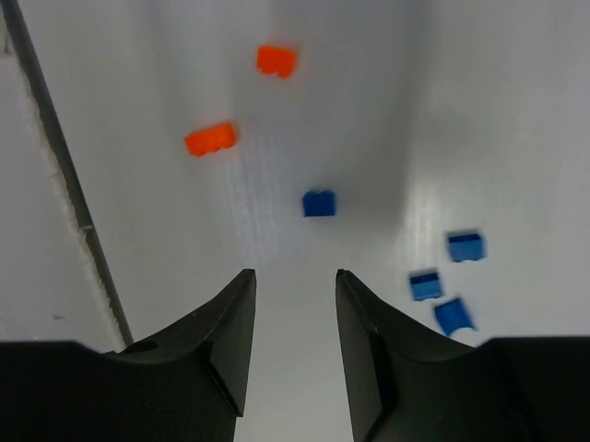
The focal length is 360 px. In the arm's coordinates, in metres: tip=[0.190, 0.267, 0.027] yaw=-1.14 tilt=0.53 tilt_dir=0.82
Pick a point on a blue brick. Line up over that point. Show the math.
Blue brick: pixel (318, 203)
Going straight down, the gripper lands at: (314, 235)
Offset right in the picture ≈ 0.002 m
Offset up in the picture ≈ 0.020 m
Picture right, in the arm's axes = (cos(yaw), sin(yaw)) = (cos(-1.14), sin(-1.14)) = (0.418, -0.909)
Picture up, in the arm's axes = (-sin(yaw), cos(yaw)) = (0.909, 0.418)
Move = offset right × picture right + offset up × picture up = 0.002 × (0.418, -0.909) + 0.020 × (0.909, 0.418) = (0.019, 0.007) m
Goal = tip + move = (0.190, 0.267) + (0.019, 0.007) = (0.209, 0.274) m
Distance to move = √(0.019² + 0.007²) = 0.02025 m
Lined up to begin with (within 0.02 m)? 0.02025 ≥ 0.02, so no
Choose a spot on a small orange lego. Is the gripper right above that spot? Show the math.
Small orange lego: pixel (206, 142)
Going straight down, the gripper lands at: (314, 235)
Offset right in the picture ≈ -0.054 m
Offset up in the picture ≈ 0.048 m
Picture right, in the arm's axes = (cos(yaw), sin(yaw)) = (cos(-1.14), sin(-1.14)) = (0.418, -0.909)
Picture up, in the arm's axes = (-sin(yaw), cos(yaw)) = (0.909, 0.418)
Move = offset right × picture right + offset up × picture up = -0.054 × (0.418, -0.909) + 0.048 × (0.909, 0.418) = (0.021, 0.069) m
Goal = tip + move = (0.190, 0.267) + (0.021, 0.069) = (0.211, 0.336) m
Distance to move = √(0.021² + 0.069²) = 0.072 m
Lined up (within 0.02 m)? 0.072 ≥ 0.02, so no
